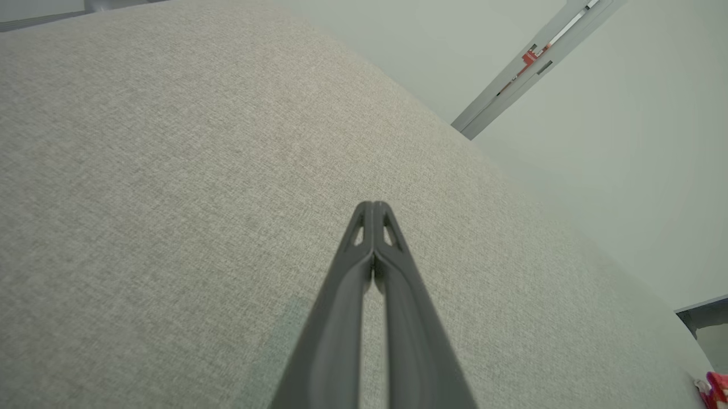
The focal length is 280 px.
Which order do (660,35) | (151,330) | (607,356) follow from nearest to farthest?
1. (151,330)
2. (607,356)
3. (660,35)

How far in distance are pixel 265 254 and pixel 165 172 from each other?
7.3cm

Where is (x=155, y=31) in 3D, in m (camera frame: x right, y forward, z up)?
(-0.173, 0.222, 0.133)

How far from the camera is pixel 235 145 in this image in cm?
18.7

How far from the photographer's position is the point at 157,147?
0.159 metres

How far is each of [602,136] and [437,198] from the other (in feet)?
2.066

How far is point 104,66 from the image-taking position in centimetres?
17.6

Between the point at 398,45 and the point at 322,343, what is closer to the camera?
the point at 322,343

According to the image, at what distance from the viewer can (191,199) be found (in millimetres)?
152

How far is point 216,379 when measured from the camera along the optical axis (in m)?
0.118

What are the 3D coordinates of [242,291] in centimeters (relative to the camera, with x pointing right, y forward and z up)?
(-6.3, 14.0, -5.1)

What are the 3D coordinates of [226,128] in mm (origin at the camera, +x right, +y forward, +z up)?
(-96, 191, 45)

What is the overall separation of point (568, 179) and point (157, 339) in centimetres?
87.8

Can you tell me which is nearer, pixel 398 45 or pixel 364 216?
pixel 364 216

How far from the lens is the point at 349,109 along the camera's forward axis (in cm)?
28.1

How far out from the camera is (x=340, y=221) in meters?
0.194

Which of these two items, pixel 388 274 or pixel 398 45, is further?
pixel 398 45

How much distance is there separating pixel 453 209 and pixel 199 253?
0.214m

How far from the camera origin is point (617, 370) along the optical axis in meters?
0.258

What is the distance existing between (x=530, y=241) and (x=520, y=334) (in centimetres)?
12.8

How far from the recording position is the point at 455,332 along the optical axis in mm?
190

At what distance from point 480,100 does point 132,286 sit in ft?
2.404

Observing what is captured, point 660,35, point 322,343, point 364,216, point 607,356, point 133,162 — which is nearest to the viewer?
point 322,343
